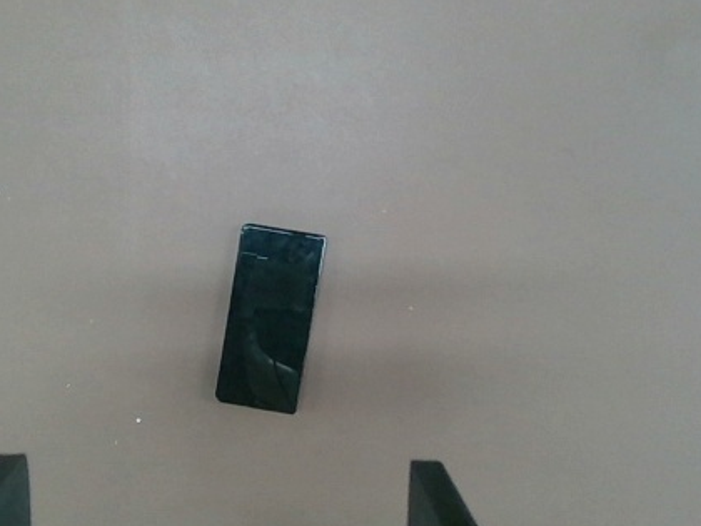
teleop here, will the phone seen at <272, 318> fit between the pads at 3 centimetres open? No.
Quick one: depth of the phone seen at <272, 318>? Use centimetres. It's about 55.2 centimetres away.
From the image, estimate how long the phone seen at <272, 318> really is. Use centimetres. close to 15.7 centimetres
